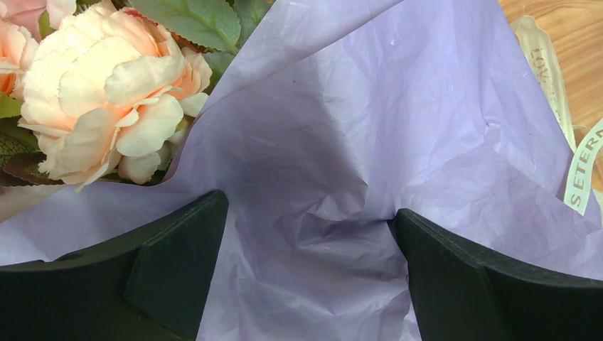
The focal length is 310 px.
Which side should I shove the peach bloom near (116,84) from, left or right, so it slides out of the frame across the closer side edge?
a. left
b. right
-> b
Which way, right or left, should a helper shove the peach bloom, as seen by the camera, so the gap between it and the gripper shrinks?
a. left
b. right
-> b
